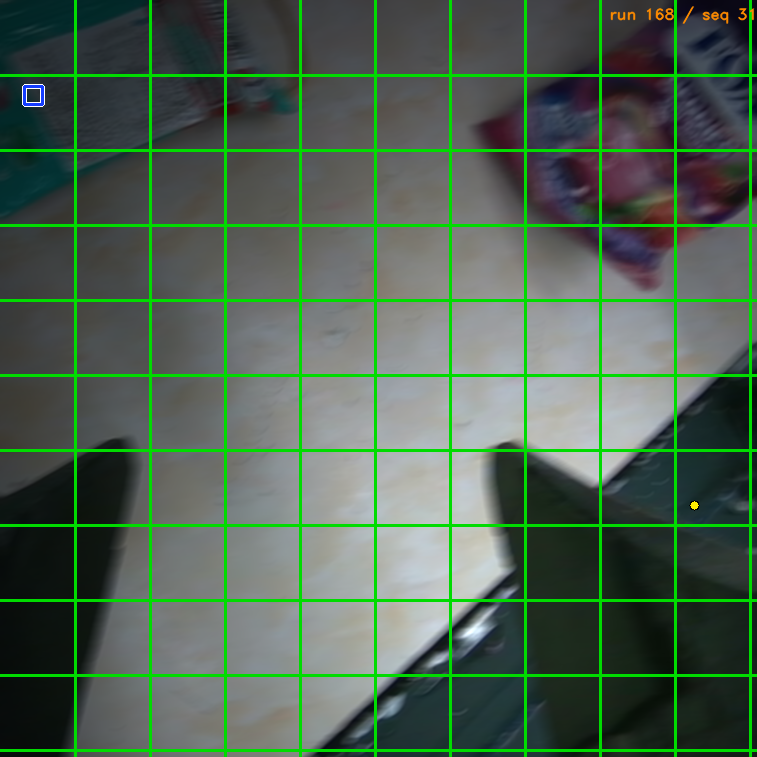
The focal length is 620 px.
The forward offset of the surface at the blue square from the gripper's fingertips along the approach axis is 150 millimeters.
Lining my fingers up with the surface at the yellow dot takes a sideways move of 253 millimeters right.
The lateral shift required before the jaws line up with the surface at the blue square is 107 millimeters left.
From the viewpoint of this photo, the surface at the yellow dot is 402 millimeters away.
